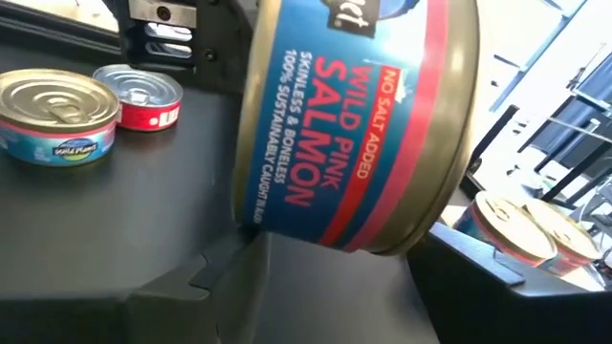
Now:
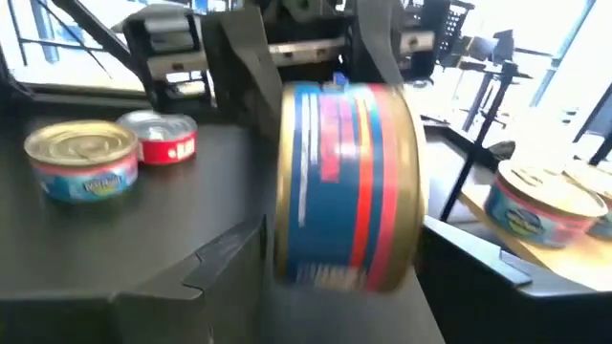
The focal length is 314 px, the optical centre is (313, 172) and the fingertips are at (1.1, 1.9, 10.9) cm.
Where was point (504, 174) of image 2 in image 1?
[479, 203]
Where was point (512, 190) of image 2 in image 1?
[481, 219]
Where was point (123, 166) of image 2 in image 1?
[102, 134]
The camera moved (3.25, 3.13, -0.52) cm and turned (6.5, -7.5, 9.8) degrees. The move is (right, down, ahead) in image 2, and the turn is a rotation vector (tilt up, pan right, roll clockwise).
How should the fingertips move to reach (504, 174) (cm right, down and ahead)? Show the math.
Same point in image 1: (479, 203)
Lens distortion: small
With the camera's turn undone = (479, 203) rotated by (-6.5, 7.5, -9.8) degrees = (545, 208)
Shift in x = 545 - 504 = 41 px
Pixels from centre = 545 - 313 = 232 px
Depth = (focal length * move right - pixels from centre * move ahead) / shift = (314 * 3.25 - 232 * (-0.52)) / 41 = (1020.5 - (-120.64)) / 41 = 1141.14 / 41 = 27.8 cm
Right of the camera ~ 17.1 cm
Down from the camera ~ 0.1 cm
Offset = (right, down, depth) - fingertips = (17.1, 0.1, 27.8) - (1.1, 1.9, 10.9) = (16.0, -1.8, 16.9) cm
Between the fingers? no
